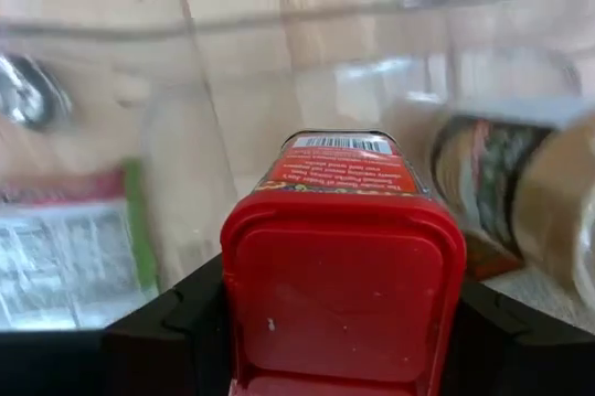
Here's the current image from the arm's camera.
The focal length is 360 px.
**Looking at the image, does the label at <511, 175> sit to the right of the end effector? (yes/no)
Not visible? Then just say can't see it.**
yes

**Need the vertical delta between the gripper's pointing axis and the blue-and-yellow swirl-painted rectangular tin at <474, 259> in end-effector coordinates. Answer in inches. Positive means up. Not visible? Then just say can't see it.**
can't see it

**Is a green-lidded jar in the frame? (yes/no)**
no

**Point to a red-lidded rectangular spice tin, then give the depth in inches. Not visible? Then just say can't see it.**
<344, 238>, 2.6 inches

